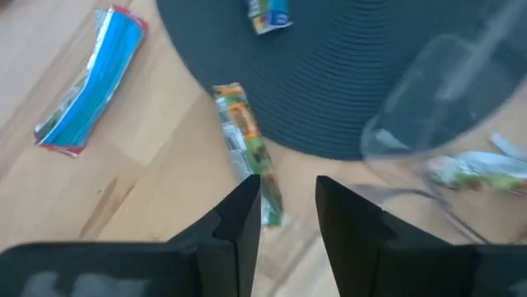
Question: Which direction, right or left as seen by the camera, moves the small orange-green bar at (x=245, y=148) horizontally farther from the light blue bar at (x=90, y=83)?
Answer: right

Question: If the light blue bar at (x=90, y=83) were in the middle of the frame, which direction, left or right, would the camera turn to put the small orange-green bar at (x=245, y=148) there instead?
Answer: right

